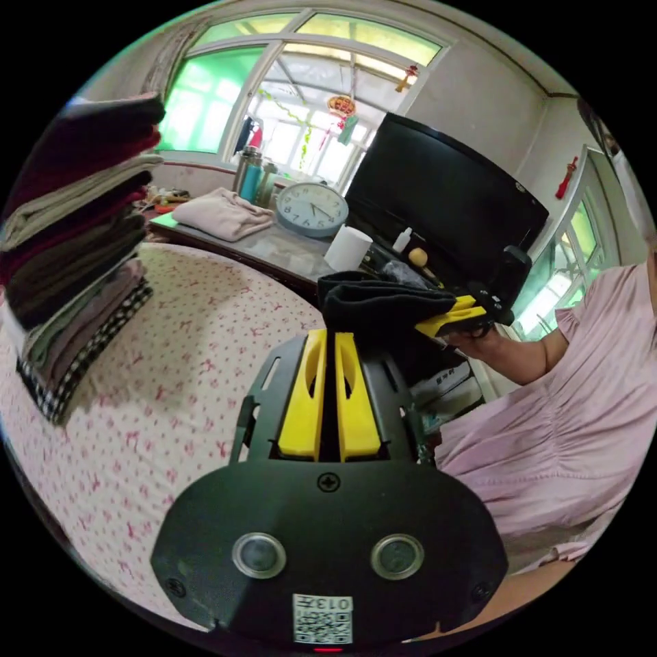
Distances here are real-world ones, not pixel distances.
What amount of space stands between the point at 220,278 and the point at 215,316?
17.7 cm

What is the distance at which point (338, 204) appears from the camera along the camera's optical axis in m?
0.995

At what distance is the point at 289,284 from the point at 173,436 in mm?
592

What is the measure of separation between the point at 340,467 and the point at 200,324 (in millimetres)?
504

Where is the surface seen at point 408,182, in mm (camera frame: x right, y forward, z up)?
(435, 834, 853)

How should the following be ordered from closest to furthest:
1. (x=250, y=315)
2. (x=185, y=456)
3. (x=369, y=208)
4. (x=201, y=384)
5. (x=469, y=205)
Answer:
1. (x=185, y=456)
2. (x=201, y=384)
3. (x=250, y=315)
4. (x=469, y=205)
5. (x=369, y=208)

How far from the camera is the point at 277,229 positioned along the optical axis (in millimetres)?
888

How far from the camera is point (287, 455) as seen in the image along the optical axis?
61 millimetres

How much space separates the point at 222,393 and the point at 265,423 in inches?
13.77

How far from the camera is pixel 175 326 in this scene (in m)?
0.384

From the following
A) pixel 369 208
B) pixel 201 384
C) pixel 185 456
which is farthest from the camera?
pixel 369 208

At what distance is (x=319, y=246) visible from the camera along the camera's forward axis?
0.929 metres

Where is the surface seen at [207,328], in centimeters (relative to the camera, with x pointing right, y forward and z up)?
(-31.2, 42.5, 1.6)

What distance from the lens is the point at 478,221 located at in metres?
0.766

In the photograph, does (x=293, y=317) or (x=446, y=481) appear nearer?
(x=446, y=481)

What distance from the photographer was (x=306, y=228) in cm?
91.1

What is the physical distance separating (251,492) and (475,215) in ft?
4.217

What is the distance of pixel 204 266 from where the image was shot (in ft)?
1.836

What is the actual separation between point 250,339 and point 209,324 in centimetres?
11.6

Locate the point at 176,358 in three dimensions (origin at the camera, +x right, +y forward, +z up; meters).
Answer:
(-0.340, 0.340, -0.052)

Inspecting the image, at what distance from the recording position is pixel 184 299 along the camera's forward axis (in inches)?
17.47

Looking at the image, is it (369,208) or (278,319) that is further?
(369,208)
